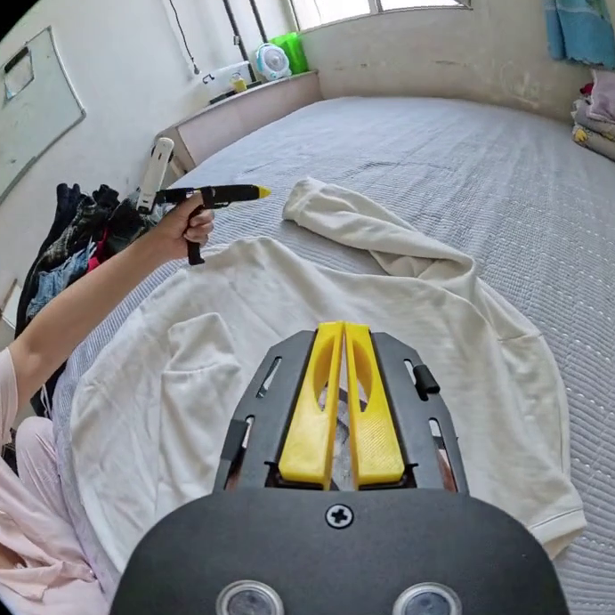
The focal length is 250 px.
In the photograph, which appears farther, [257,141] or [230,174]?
[257,141]

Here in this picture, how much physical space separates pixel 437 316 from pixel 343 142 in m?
0.658

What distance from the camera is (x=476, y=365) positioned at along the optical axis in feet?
0.628

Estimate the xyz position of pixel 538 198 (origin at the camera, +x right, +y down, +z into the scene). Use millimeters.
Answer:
(405, -206, 298)

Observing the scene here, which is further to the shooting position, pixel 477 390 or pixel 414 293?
pixel 414 293

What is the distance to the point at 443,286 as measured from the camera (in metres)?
0.221

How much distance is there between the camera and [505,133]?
49.0cm

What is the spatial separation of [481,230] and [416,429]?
354 millimetres

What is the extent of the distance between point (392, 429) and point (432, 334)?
0.608 feet

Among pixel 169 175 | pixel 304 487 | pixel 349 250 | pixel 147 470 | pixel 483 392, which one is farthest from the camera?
pixel 169 175

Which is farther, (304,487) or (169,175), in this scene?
(169,175)

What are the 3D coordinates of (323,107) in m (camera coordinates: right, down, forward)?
(0.048, -1.068, 1.085)

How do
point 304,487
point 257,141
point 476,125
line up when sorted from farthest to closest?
point 257,141 > point 476,125 > point 304,487

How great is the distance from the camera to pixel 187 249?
13.37 inches

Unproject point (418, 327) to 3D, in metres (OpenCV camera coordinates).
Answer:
(0.111, 0.019, 0.232)

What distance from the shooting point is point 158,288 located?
1.397 ft

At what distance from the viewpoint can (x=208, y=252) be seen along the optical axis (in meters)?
0.452

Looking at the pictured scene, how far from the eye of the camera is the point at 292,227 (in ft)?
1.392

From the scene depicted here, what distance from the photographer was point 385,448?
0.059 meters

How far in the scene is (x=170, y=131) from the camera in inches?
38.10

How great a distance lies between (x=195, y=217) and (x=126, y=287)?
0.478 ft

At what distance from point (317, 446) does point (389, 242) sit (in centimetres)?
27.6

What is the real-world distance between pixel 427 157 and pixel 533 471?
1.977ft
